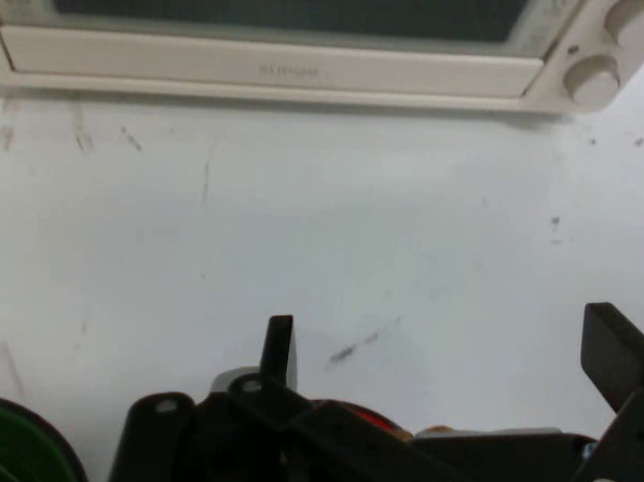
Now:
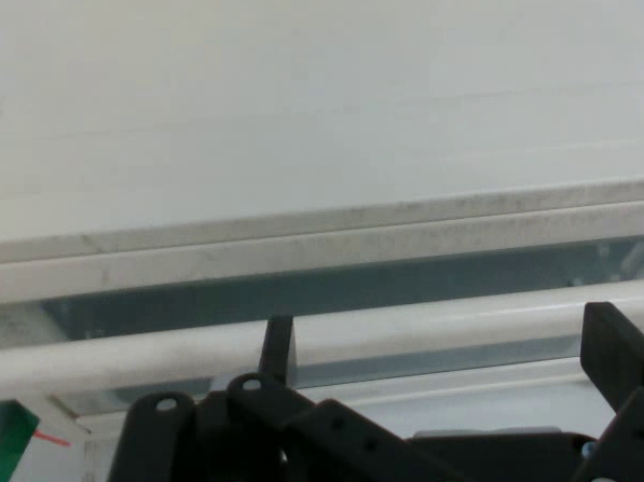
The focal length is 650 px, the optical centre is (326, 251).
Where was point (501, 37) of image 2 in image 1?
out of view
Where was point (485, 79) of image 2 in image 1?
out of view
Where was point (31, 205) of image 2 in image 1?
out of view
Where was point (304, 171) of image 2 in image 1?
out of view
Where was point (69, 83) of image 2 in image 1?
out of view
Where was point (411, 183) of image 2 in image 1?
out of view
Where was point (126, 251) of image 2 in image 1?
out of view
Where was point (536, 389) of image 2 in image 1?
[468, 125]
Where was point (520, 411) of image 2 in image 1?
[451, 139]
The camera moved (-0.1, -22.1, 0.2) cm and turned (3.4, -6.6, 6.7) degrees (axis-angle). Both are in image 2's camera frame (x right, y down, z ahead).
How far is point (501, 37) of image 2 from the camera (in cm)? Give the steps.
In image 1: out of view, so can't triangulate
Depth by eye ≈ 33.5 cm
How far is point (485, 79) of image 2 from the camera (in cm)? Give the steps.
In image 1: out of view, so can't triangulate
Depth by eye ≈ 32.0 cm
